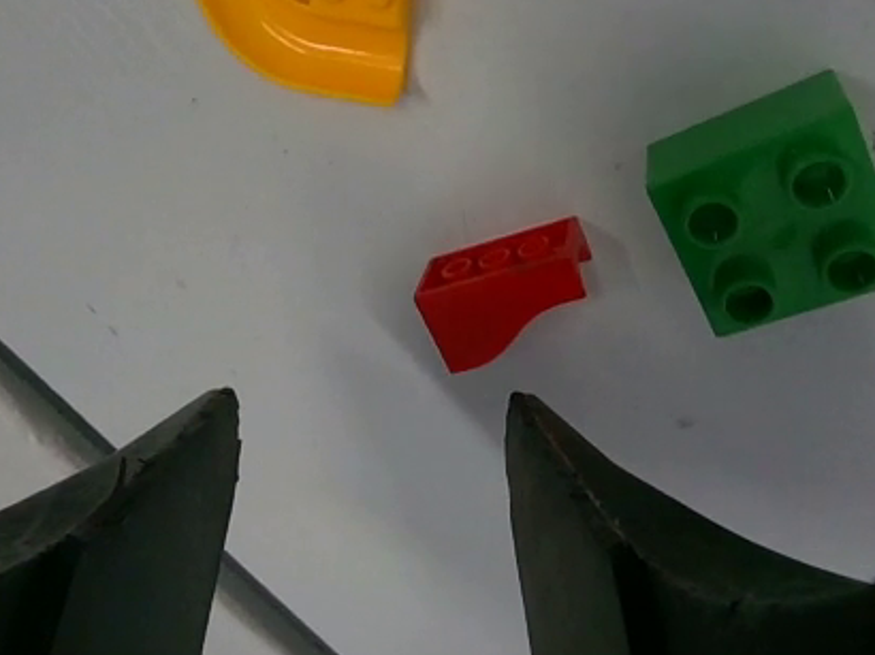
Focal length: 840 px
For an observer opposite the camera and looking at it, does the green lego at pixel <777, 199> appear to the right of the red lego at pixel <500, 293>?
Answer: no
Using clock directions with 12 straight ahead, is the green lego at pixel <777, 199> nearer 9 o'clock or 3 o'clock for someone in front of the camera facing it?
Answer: 9 o'clock
